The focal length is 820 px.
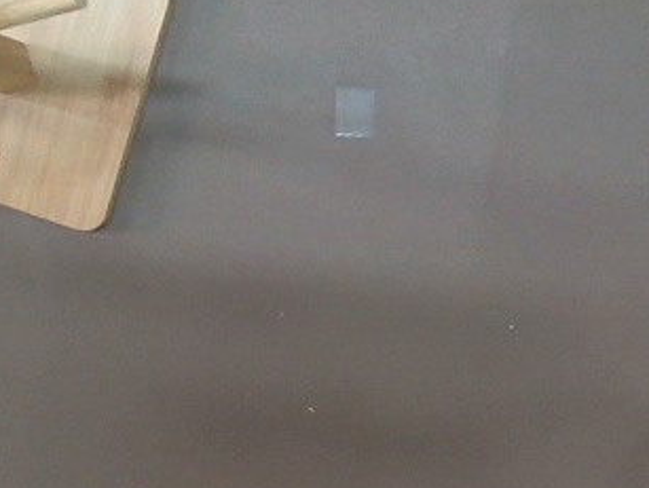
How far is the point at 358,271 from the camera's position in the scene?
1.785ft

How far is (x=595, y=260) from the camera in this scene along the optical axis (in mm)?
542

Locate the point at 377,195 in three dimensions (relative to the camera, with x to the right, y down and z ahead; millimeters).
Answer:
(35, -31, 539)

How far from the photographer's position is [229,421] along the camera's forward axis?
0.555 m

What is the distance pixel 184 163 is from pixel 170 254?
5.9 cm

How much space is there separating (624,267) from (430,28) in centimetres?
20.3

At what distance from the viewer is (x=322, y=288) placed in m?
0.546

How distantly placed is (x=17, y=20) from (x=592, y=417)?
16.71 inches

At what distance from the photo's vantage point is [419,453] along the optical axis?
55.6 cm

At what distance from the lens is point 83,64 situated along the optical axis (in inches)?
20.81

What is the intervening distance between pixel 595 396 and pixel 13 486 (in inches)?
15.98

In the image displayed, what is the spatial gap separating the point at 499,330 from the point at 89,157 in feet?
0.944

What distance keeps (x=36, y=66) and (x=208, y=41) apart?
0.344 feet

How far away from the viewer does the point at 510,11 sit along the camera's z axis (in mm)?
527

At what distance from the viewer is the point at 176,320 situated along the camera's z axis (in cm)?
54.9

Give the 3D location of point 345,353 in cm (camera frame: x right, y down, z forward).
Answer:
(1.5, 7.5, 55.0)

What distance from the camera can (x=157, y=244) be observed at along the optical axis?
1.785ft

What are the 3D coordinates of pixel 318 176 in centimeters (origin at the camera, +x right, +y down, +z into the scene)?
(-0.3, -4.2, 53.9)
